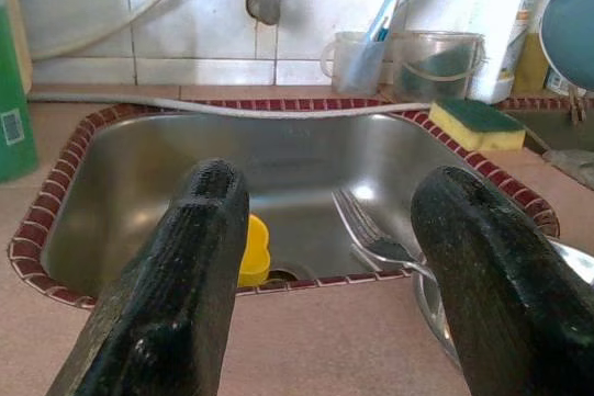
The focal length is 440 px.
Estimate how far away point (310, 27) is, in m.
0.62
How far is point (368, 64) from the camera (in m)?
0.60
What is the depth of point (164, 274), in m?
0.06
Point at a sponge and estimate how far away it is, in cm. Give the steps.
Location: (478, 125)
Opposite edges: (428, 117), (525, 134)
Apparent span = √((525 − 428)² + (134 − 117)²) = 98 px
Real span ≈ 11.1 cm
Distance from the camera = focal length × real span / apparent span = 440 × 11.1 / 98 = 49.8 cm
